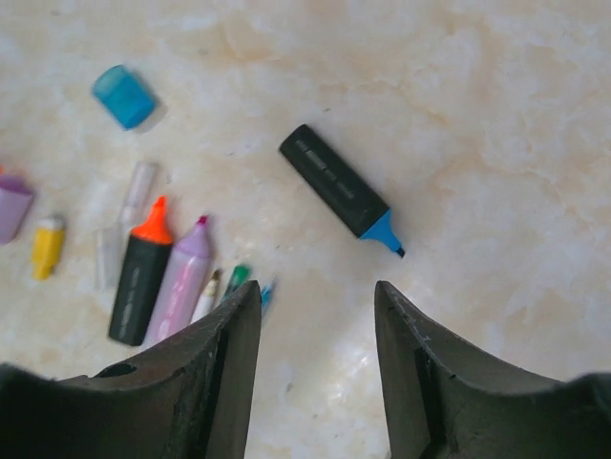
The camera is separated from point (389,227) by 0.25 m.
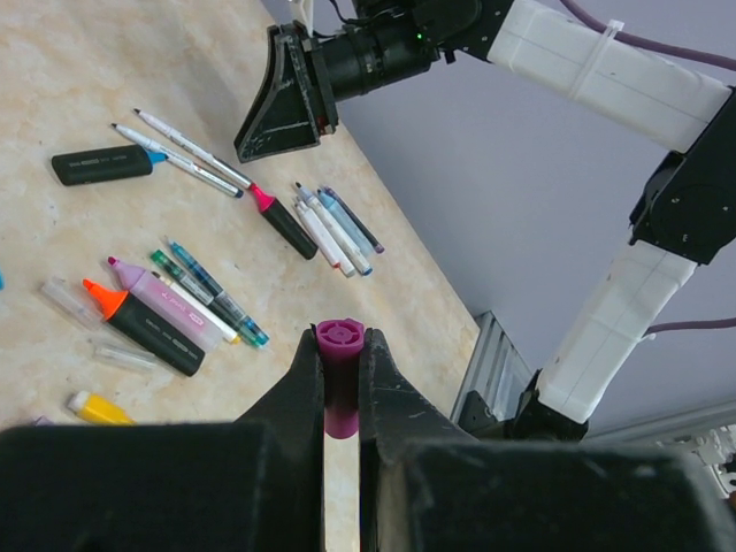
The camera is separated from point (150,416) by 0.33 m.
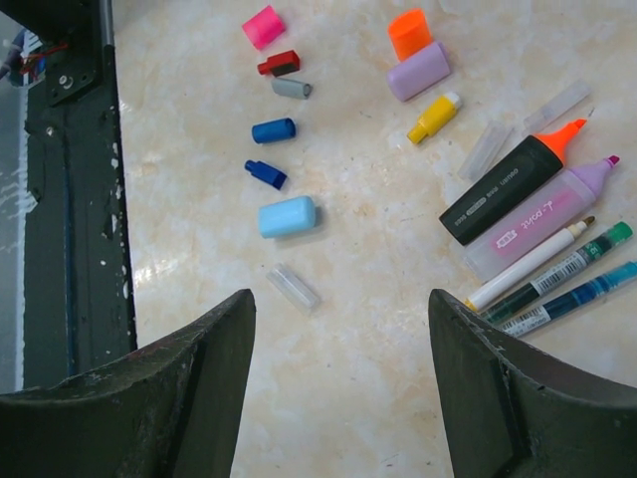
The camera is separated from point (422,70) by 0.28 m.
